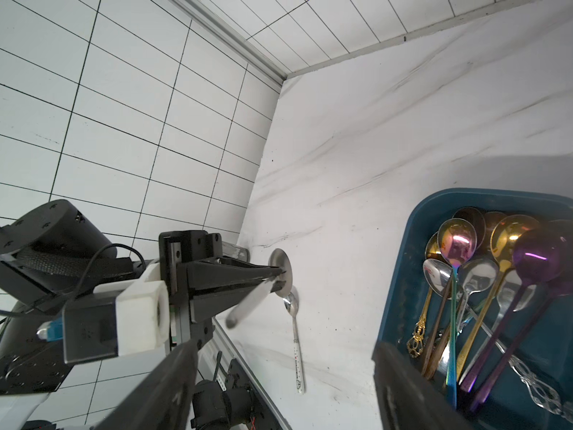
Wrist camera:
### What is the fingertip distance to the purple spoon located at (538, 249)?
about 289 mm

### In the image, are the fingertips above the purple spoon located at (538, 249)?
no

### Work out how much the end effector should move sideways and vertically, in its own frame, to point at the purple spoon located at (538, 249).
249 mm to the right / 45 mm down

